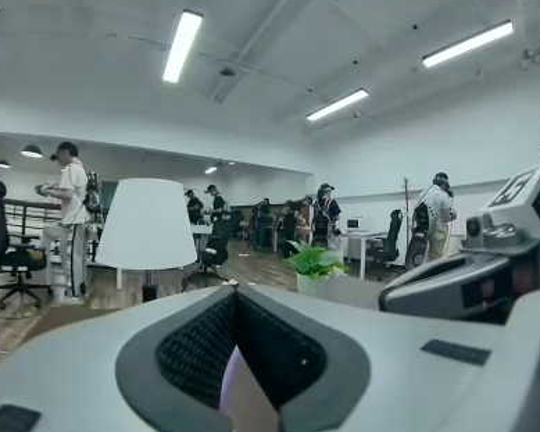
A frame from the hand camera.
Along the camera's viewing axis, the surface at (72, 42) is 168 cm out.
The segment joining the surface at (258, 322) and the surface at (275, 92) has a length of 446 cm.
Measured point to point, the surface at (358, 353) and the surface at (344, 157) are 528 cm apart.
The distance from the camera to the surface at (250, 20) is 211 cm.
